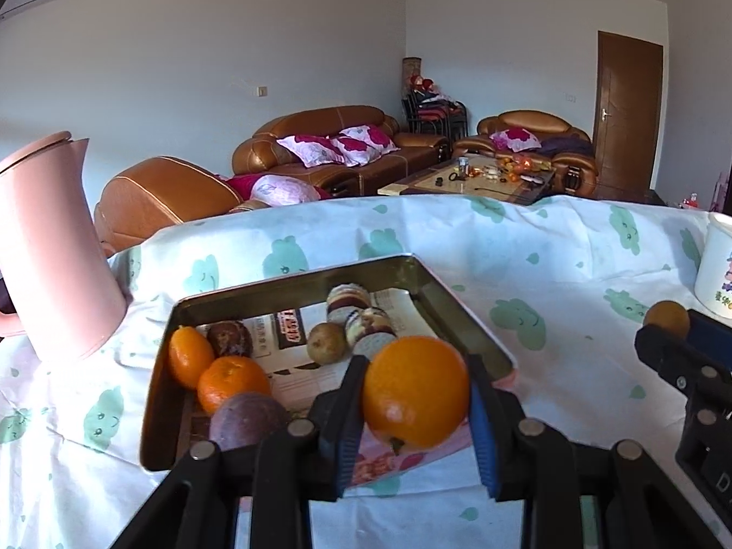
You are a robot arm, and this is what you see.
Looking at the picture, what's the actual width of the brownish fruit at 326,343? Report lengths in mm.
28 millimetres
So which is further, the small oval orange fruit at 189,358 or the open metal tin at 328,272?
the open metal tin
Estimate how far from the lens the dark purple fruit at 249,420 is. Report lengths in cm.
12.4 centimetres
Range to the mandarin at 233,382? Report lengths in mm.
161 millimetres
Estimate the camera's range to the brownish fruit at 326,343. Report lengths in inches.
8.4 inches
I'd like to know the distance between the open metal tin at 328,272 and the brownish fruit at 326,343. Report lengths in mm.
62 millimetres
